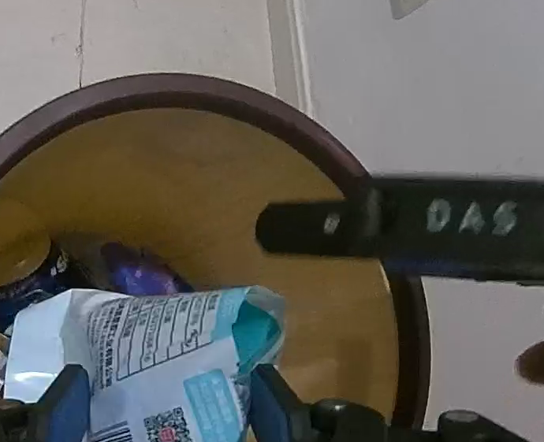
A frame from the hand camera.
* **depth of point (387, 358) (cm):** 30.3
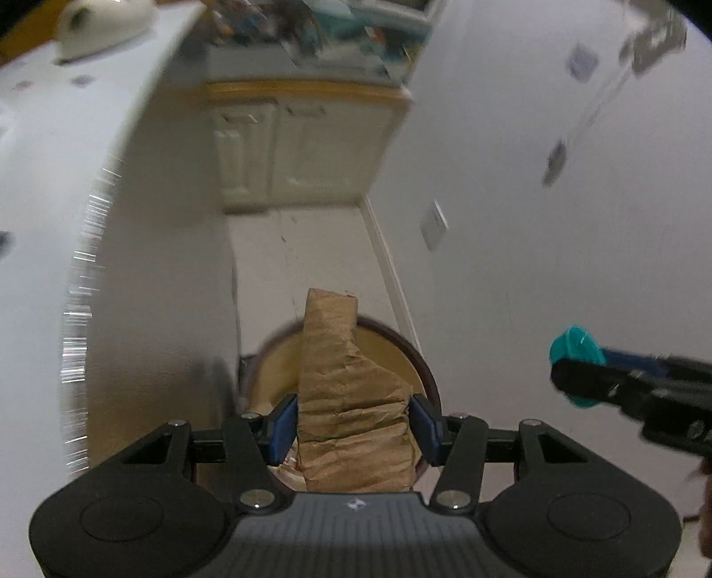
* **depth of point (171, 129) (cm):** 28.3
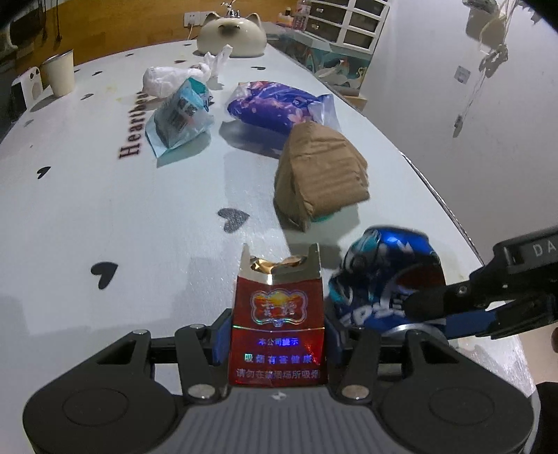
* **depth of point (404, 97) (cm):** 82.1
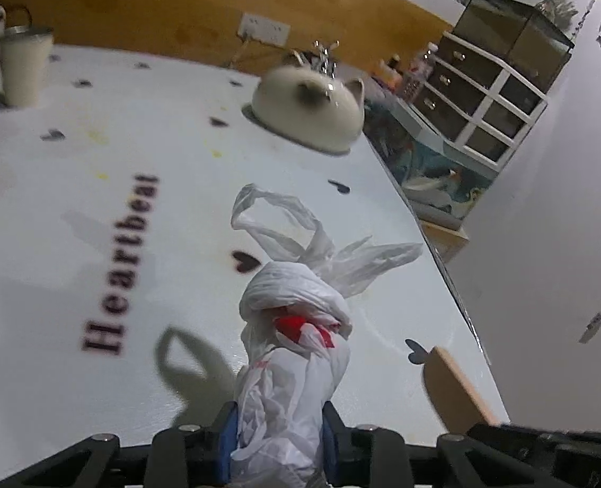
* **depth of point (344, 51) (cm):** 132.6
